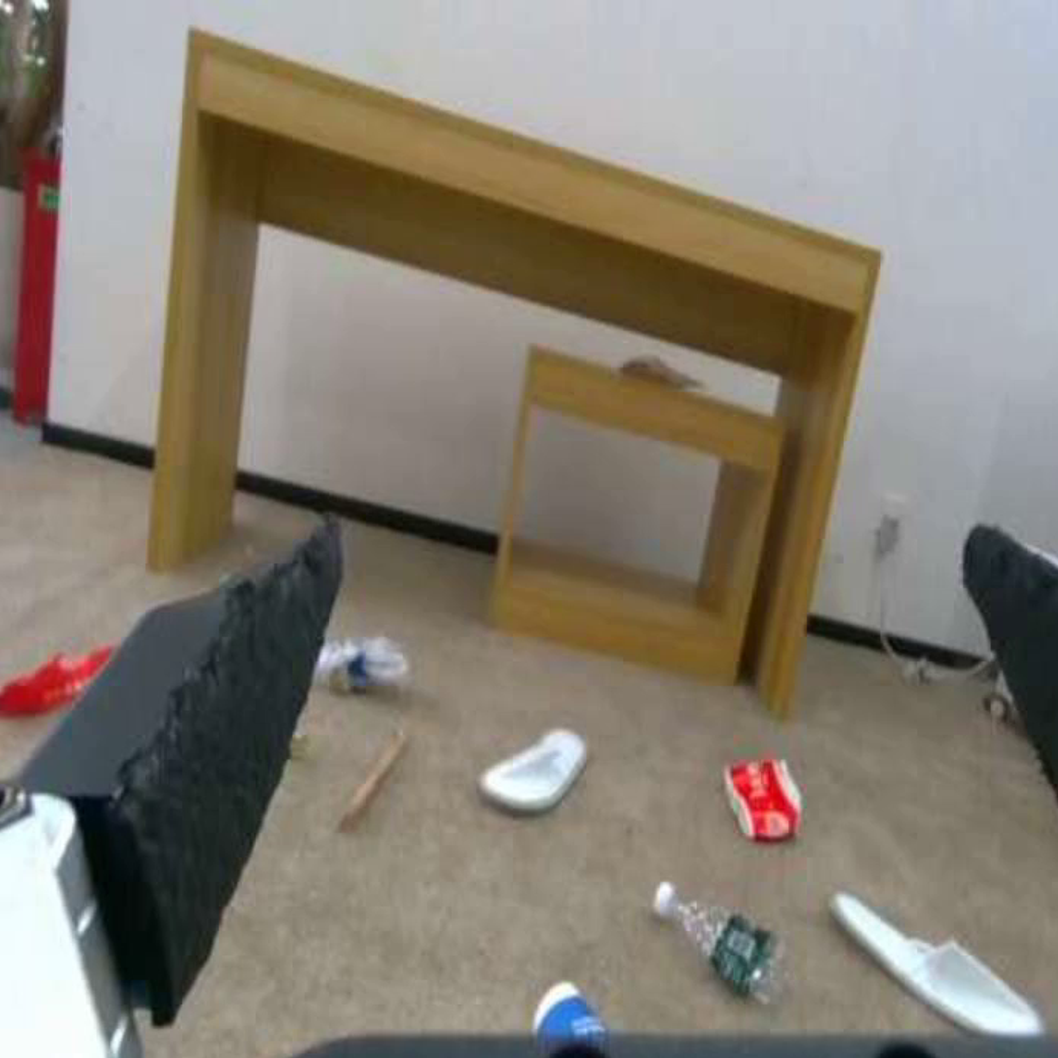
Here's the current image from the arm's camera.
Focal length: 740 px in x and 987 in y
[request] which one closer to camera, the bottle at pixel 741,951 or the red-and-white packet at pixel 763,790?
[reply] bottle
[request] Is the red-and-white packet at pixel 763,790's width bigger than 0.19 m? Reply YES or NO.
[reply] NO.
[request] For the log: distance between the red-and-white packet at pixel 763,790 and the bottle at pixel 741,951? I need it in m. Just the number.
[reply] 0.391
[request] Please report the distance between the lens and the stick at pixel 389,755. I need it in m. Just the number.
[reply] 1.094
